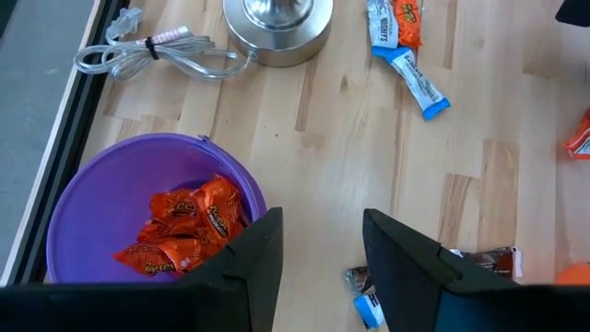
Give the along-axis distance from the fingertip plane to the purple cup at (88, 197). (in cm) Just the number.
10.6
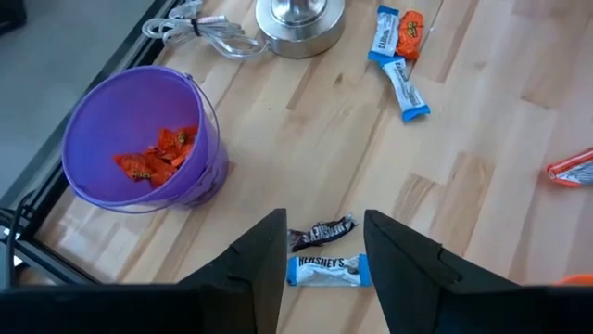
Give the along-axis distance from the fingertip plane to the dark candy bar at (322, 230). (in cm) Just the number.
19.1
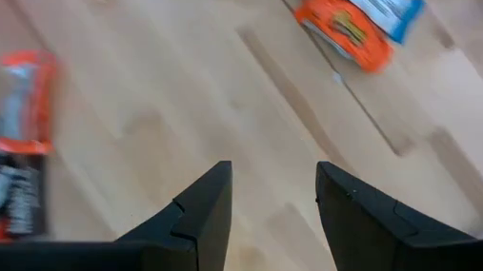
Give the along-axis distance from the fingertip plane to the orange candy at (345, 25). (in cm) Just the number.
14.0
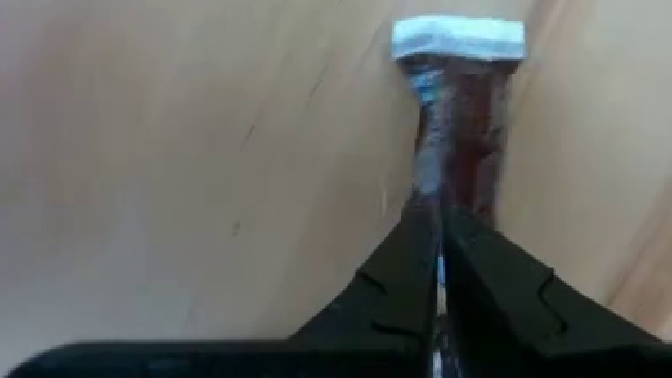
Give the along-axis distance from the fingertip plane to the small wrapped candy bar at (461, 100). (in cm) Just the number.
2.8
